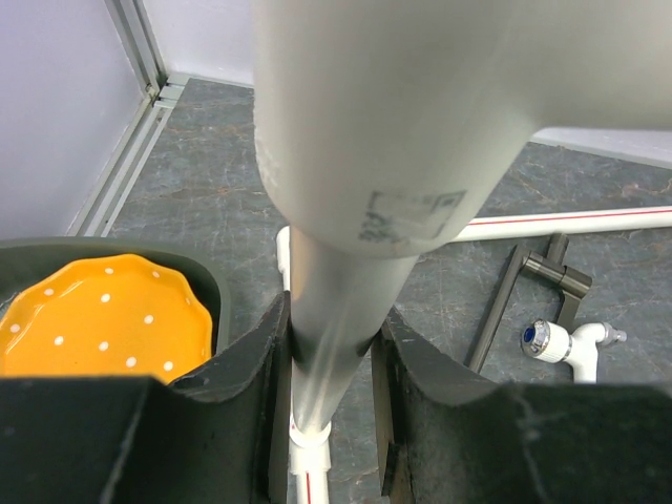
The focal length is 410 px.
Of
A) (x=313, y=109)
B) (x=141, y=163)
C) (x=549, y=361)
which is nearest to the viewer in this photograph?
(x=313, y=109)

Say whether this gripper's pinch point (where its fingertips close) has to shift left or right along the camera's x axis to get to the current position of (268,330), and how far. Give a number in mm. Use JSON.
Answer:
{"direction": "left", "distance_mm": 18}

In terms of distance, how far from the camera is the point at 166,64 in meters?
0.574

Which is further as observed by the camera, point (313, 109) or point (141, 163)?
point (141, 163)

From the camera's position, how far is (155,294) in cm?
36.9

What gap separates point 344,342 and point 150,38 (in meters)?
0.582

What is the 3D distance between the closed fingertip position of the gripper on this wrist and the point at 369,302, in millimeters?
56

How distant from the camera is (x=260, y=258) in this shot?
439mm

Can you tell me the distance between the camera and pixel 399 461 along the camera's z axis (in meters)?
0.074

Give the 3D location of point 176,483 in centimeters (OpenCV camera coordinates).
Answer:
(-1.7, 2.4, 4.2)

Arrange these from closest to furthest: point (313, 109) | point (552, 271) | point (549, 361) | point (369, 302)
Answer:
point (313, 109), point (369, 302), point (549, 361), point (552, 271)

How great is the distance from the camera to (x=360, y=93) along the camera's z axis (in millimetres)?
48

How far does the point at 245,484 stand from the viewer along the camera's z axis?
0.067 metres

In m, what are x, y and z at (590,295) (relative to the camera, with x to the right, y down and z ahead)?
(0.276, 0.046, 0.452)

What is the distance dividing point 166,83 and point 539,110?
0.637m

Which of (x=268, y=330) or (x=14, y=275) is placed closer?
(x=268, y=330)

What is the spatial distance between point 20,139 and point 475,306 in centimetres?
48.8

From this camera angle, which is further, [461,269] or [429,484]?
[461,269]

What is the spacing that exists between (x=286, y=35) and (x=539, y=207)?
0.522 meters

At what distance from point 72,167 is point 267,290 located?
28.5cm

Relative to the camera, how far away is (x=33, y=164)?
0.422 m

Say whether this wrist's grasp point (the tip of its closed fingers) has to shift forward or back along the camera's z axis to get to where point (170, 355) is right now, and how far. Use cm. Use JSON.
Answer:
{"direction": "forward", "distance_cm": 20.1}

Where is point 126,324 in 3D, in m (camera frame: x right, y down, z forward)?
(-0.190, 0.062, 0.360)

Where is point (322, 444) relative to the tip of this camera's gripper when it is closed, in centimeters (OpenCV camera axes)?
(-1.3, 13.2, 17.5)

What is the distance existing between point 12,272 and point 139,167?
0.588 feet

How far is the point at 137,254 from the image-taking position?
1.225 ft

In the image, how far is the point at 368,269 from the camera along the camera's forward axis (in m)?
0.079
